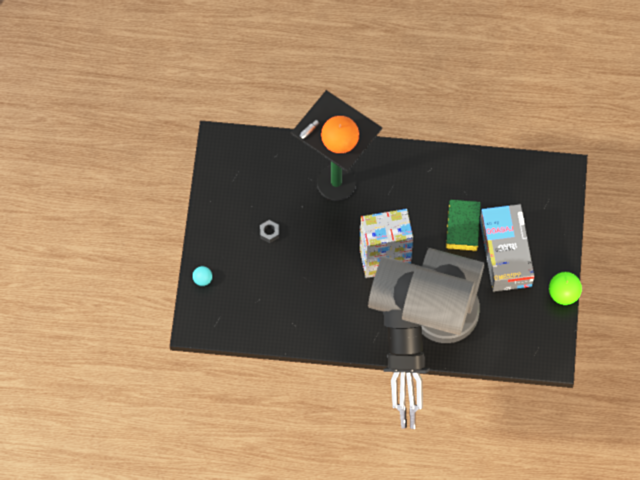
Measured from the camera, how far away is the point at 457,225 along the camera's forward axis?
4.613 m

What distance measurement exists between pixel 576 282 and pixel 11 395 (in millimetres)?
1601

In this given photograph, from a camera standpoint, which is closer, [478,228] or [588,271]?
[478,228]

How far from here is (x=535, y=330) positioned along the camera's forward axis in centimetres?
455.3

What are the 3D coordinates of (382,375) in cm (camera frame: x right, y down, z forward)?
(15.5, 33.6, 544.4)

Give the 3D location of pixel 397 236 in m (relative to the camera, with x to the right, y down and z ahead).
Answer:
(0.157, -0.007, 4.442)

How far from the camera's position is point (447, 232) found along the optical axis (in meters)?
4.608

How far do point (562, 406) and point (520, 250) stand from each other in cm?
95.7

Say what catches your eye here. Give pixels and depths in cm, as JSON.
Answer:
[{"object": "box", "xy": [506, 247], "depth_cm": 455.8}]

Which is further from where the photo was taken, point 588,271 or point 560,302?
point 588,271

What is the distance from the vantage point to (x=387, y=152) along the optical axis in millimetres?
4710

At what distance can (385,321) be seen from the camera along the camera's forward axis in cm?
433.1

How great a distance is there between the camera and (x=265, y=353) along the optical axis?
14.887 ft

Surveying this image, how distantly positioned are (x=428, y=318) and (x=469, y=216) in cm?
50.8

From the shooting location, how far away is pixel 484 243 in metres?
4.624

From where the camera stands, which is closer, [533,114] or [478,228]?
[478,228]

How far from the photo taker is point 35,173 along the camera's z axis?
5.660m

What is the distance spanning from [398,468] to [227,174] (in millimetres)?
1035
